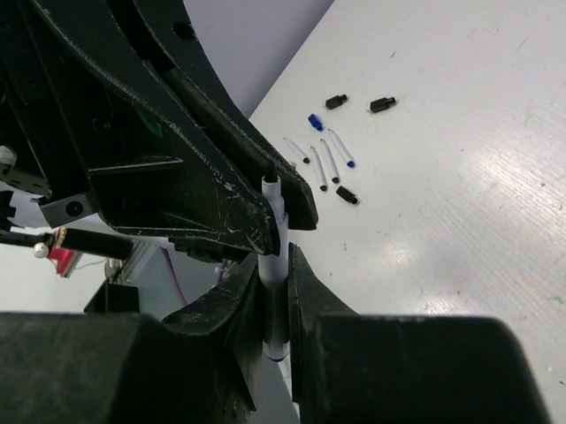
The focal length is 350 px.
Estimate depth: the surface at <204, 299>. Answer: About 0.089m.
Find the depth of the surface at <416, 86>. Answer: About 0.448m.
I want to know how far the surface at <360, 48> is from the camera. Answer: About 0.544m.
